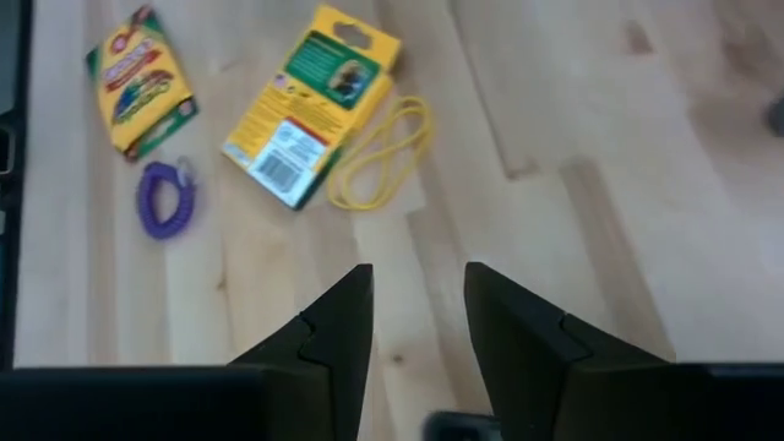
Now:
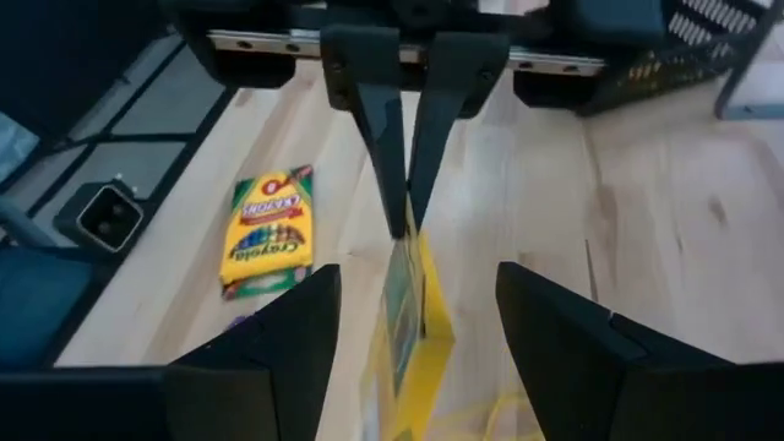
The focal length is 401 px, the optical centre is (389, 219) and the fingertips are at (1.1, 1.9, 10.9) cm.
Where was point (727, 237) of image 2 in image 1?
out of view
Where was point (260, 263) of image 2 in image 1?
[144, 117]
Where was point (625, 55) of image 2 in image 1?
out of view
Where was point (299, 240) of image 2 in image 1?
[169, 78]
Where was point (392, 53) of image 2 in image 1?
out of view
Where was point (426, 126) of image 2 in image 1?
out of view
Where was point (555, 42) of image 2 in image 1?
out of view
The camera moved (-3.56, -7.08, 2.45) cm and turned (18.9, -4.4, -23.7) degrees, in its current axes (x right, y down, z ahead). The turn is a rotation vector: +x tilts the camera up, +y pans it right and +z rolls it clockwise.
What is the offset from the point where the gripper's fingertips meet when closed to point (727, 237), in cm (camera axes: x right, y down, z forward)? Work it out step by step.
Match in image 1: out of view, so can't triangulate
Estimated depth ≈ 25.1 cm
Right of the camera ≈ 21.4 cm
Down from the camera ≈ 1.1 cm
Offset = (right, down, depth) - fingertips = (21.4, 1.1, 25.1) - (1.1, 1.9, 10.9) = (20.3, -0.8, 14.2) cm
Between the fingers? no
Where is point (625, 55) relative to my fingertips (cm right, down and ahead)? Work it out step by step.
Match in image 1: out of view, so can't triangulate
Estimated depth ≈ 16.2 cm
Right of the camera = (x - centre x) × depth / focal length = (625 - 389) × 16.2 / 401 = 9.5 cm
Down from the camera = (y - centre y) × depth / focal length = (55 - 219) × 16.2 / 401 = -6.6 cm
Offset = (right, down, depth) - fingertips = (9.5, -6.6, 16.2) - (1.1, 1.9, 10.9) = (8.4, -8.5, 5.3) cm
Between the fingers? no
